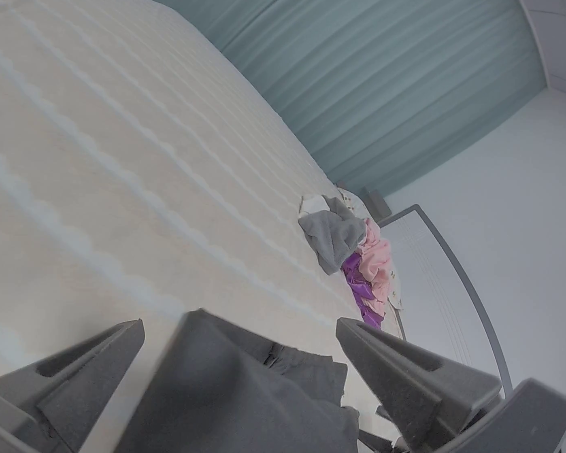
In this image, the depth of the point at x=141, y=187 is roughly 160 mm.
The camera depth at the point at x=166, y=308 is 135 mm.
The range from the camera to the point at x=130, y=109 is 184 mm.
